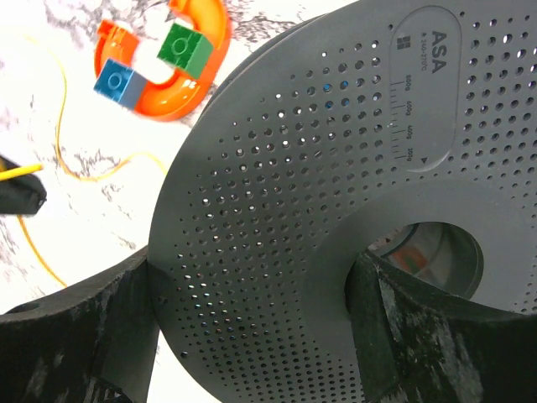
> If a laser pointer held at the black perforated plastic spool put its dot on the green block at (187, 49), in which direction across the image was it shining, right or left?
left
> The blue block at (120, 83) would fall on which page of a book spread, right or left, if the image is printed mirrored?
right
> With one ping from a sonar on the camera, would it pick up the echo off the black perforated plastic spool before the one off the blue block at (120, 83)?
yes
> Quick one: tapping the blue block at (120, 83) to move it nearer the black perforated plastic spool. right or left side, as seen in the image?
left
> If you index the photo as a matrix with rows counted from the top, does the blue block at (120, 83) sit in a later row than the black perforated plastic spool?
no
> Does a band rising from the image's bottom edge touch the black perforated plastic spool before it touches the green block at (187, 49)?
yes
